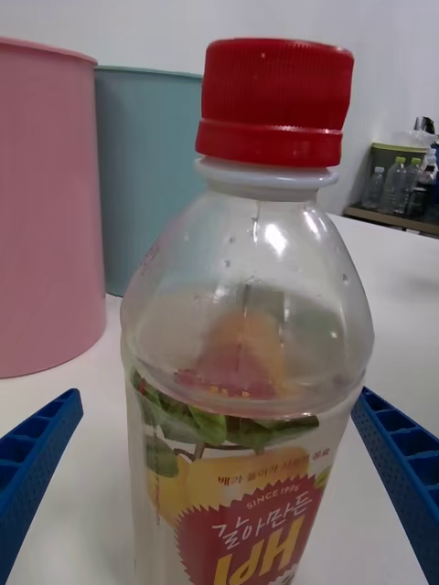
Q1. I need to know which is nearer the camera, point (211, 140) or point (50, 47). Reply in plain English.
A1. Going with point (211, 140).

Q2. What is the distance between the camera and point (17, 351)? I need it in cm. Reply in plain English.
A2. Point (17, 351) sits about 27.0 cm away.

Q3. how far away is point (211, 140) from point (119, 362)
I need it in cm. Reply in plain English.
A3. Best guess: 25.7 cm.

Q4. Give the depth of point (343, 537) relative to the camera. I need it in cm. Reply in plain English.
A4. Roughly 18.7 cm.

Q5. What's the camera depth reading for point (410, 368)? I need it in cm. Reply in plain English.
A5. 32.0 cm.

